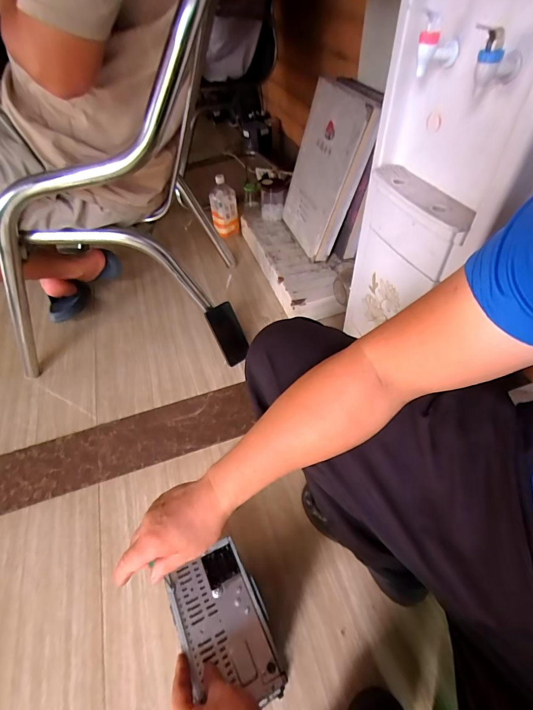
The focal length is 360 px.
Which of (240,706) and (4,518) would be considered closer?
(240,706)

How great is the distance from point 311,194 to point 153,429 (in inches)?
33.55

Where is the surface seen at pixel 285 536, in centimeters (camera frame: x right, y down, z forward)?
(3.6, 34.8, 68.2)

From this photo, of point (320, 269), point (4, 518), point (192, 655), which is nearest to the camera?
point (192, 655)

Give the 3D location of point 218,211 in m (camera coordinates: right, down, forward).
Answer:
(-0.181, -0.544, 1.349)

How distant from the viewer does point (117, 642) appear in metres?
0.606

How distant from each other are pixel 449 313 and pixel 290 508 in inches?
21.35

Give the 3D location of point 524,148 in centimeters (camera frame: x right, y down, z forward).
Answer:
(30.2, -24.2, 41.6)

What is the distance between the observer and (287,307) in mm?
1086

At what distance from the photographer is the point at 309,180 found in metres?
1.125

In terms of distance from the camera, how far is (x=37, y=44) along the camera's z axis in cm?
46.9

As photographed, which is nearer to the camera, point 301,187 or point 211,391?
point 211,391

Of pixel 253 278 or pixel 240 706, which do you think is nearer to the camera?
pixel 240 706

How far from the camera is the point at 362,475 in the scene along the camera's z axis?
423 millimetres

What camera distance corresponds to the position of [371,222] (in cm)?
71.6

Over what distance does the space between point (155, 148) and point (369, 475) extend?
2.138ft

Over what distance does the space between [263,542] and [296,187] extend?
107.6 centimetres

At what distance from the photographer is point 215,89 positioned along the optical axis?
134.1 cm

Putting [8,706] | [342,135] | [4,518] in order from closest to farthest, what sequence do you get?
[8,706]
[4,518]
[342,135]

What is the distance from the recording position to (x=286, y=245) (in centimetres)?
121.3

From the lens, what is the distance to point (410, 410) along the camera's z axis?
410mm

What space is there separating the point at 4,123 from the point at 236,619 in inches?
34.83

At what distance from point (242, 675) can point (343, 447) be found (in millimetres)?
305
